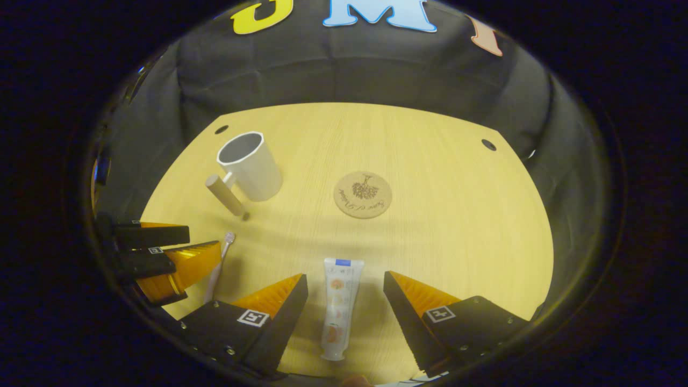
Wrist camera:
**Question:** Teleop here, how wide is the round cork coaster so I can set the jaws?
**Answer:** ~9.5 cm

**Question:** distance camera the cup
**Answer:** ~23.1 cm

